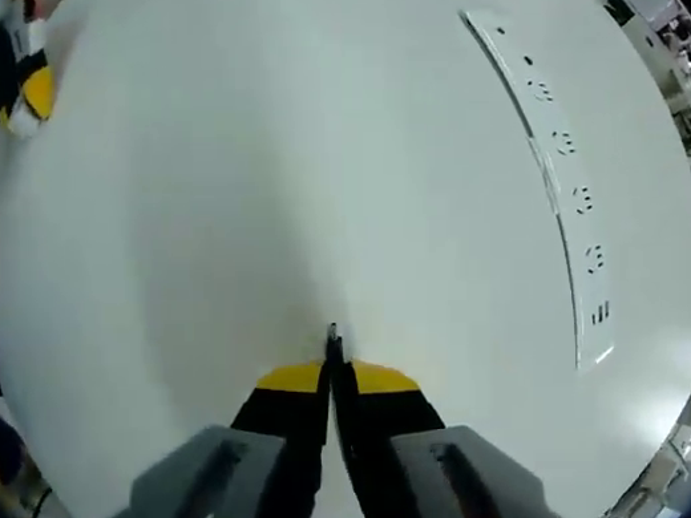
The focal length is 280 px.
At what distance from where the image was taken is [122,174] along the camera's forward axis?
124 mm

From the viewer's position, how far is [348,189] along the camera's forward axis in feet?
0.437

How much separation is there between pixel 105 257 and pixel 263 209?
105 millimetres

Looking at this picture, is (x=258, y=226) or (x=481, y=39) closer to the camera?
(x=258, y=226)

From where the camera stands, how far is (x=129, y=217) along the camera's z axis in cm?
12.3

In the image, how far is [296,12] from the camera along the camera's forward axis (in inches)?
5.48

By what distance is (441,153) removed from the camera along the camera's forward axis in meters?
0.139

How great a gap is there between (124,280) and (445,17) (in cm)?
29.0

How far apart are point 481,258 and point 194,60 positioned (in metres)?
0.217

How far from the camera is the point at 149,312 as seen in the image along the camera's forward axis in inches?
4.77

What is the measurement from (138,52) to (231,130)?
0.451ft

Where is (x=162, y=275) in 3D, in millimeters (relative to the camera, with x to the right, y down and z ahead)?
(-94, 10, 123)

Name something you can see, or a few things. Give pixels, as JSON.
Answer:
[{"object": "Type-C cable", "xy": [332, 344]}]

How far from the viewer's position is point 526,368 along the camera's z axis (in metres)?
0.136

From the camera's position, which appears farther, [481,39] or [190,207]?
[481,39]

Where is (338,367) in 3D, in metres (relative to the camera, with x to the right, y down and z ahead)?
(-0.003, 0.050, 0.122)

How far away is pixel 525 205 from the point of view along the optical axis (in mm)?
141
